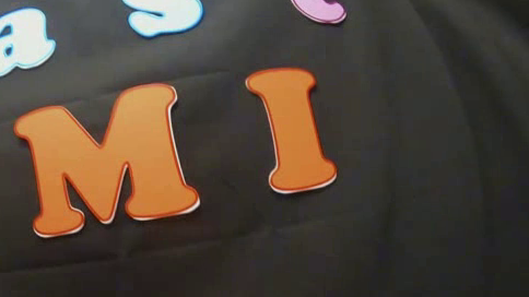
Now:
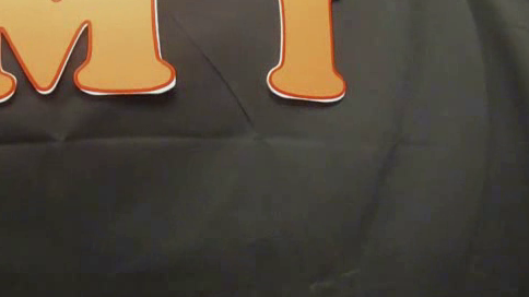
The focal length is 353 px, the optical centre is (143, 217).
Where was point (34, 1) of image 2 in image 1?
[84, 148]
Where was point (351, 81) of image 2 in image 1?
[339, 162]
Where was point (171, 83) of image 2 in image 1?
[196, 202]
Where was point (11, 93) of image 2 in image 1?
[81, 224]
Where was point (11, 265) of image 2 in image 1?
out of view
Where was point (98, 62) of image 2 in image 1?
[141, 195]
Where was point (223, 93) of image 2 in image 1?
[237, 201]
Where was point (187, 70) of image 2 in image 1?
[206, 189]
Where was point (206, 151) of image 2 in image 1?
[234, 248]
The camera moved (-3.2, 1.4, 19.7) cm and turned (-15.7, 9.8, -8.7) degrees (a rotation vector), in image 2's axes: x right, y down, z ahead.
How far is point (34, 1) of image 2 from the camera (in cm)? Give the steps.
Same point in image 1: (84, 148)
Lens distortion: too large to triangulate
Depth ≈ 45.8 cm
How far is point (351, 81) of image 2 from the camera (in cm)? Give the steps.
Same point in image 1: (339, 162)
Lens distortion: too large to triangulate
Depth ≈ 52.3 cm
